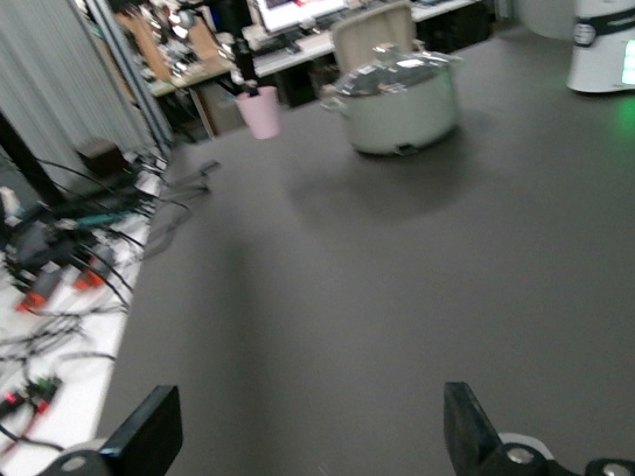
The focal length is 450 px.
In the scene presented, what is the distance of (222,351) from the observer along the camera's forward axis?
577 millimetres

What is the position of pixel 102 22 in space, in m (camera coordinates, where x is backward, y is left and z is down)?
(-1.234, 0.573, -0.574)

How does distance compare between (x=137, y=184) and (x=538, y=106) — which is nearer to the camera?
(x=538, y=106)

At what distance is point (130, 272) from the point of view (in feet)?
2.785

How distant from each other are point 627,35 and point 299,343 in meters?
0.804

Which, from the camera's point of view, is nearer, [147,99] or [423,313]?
[423,313]

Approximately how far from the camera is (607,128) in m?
0.739

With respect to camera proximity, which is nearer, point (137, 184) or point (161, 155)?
point (137, 184)

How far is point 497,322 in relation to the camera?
473 mm

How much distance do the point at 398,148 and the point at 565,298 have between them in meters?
0.495

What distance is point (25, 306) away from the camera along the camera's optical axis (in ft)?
2.784

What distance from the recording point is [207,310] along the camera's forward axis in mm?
663

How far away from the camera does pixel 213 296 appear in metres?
0.691

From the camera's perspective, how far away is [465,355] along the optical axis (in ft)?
1.479

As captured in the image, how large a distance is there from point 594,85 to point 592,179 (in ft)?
1.114

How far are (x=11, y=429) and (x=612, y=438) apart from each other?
669mm

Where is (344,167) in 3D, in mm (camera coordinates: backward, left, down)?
(-946, -58, -147)

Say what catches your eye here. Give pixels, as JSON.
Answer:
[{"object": "cup", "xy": [258, 110]}]
